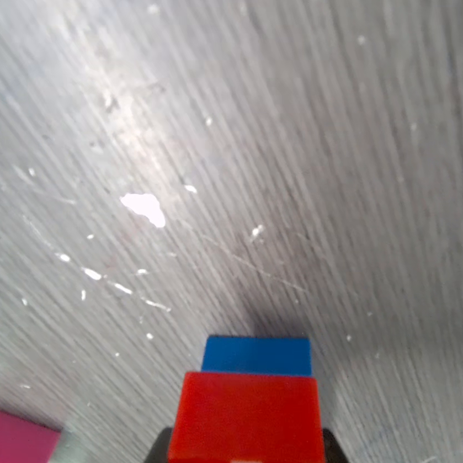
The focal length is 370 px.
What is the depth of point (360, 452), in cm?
14.2
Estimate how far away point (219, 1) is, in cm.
6.2
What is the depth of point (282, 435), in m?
0.081
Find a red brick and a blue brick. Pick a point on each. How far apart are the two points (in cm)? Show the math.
Red brick: at (243, 411), depth ≈ 8.4 cm
Blue brick: at (257, 355), depth ≈ 10.5 cm
Gap in the image plane ≈ 0.6 cm
Depth gap = 10.5 - 8.4 = 2.1 cm
Total distance = sqrt(gap in the image plane^2 + depth gap^2) = sqrt(0.6^2 + 2.1^2) = 2.2 cm
